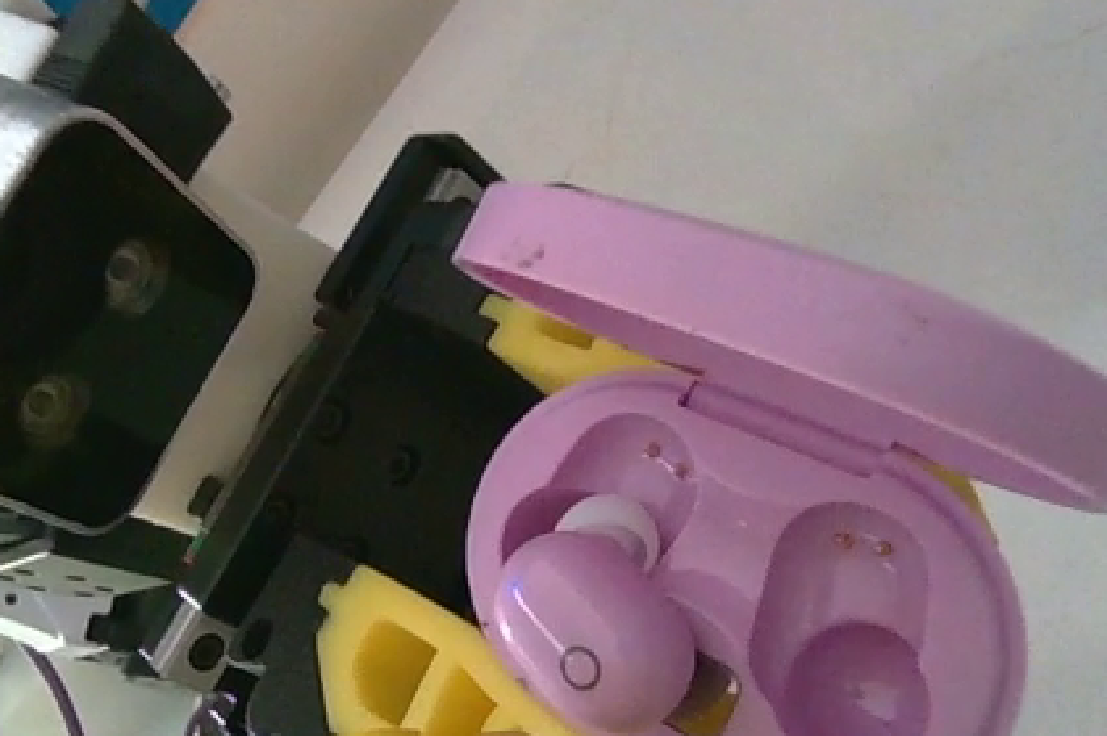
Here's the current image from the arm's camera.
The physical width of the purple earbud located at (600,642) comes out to 2.2 cm.
